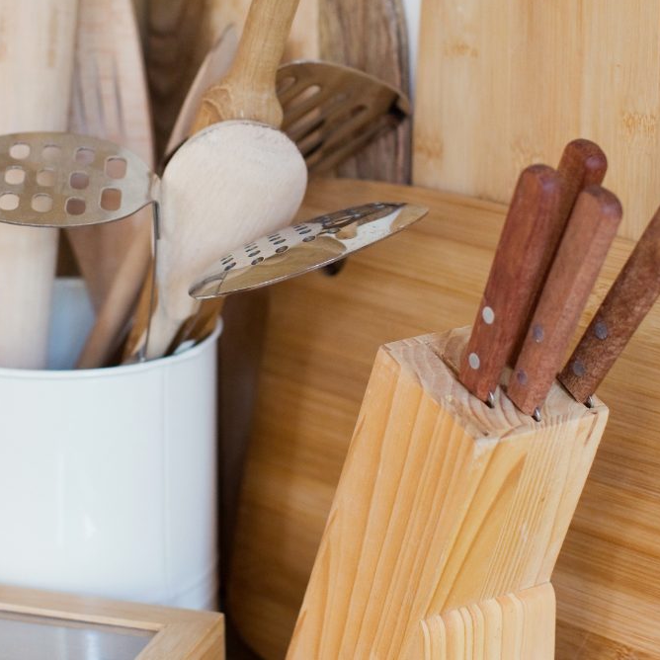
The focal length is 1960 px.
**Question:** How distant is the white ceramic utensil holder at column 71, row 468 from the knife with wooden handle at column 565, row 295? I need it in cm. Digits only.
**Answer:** 28.3

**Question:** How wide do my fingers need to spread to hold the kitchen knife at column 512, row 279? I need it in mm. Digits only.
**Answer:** 19

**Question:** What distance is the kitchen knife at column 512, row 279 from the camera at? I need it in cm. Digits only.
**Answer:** 72.2

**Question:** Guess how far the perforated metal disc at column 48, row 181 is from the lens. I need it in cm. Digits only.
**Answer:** 85.4

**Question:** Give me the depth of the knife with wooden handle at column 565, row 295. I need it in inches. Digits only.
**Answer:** 27.9

